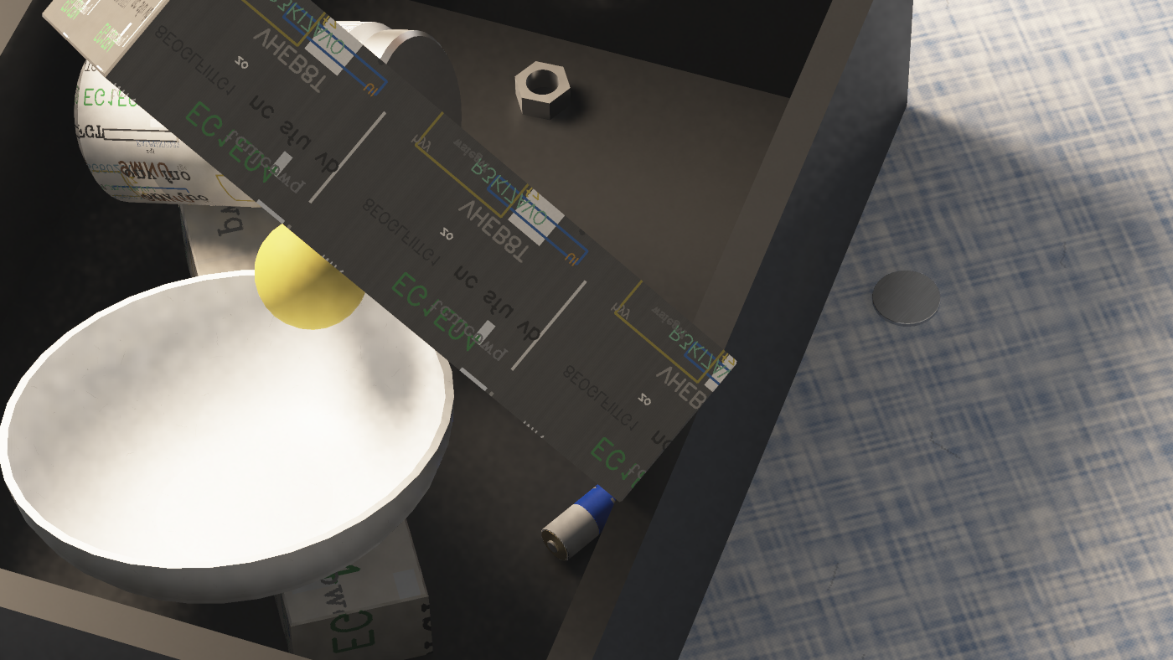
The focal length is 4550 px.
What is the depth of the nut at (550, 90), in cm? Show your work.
Physical size: about 2.1 cm
Endpoints: (515, 90), (570, 90)
Size in pixels = 570 - 515 = 55 px
Distance from the camera = focal length * physical size / size in pixels = 4550 * 2.1 / 55 = 173.7 cm
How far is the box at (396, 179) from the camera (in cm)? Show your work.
Physical size: about 5.7 cm
Endpoints: (329, 261), (448, 117)
Size in pixels = sqrt((448 - 329)^2 + (261 - 117)^2) = 187 px
Distance from the camera = focal length * physical size / size in pixels = 4550 * 5.7 / 187 = 138.7 cm
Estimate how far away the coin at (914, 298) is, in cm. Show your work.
Physical size: about 2.5 cm
Endpoints: (872, 298), (940, 298)
Size in pixels = 940 - 872 = 68 px
Distance from the camera = focal length * physical size / size in pixels = 4550 * 2.5 / 68 = 167.3 cm
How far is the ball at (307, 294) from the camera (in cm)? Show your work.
Physical size: about 3.7 cm
Endpoints: (258, 253), (340, 321)
Size in pixels = sqrt((340 - 258)^2 + (321 - 253)^2) = 107 px
Distance from the camera = focal length * physical size / size in pixels = 4550 * 3.7 / 107 = 157.3 cm
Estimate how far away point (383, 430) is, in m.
1.595
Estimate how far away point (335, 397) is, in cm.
161.2
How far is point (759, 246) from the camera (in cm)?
156.2
